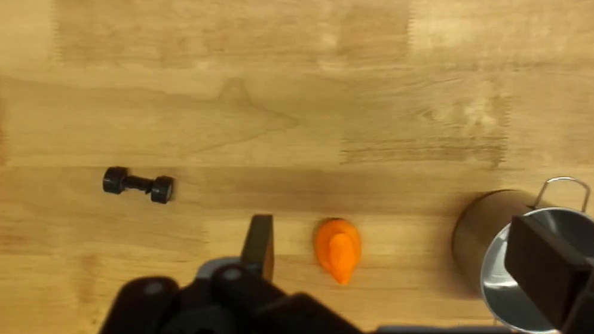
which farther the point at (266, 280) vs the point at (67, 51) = the point at (67, 51)
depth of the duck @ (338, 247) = 342 millimetres
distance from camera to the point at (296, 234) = 370 millimetres
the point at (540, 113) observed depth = 351 millimetres
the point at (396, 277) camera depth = 377 millimetres
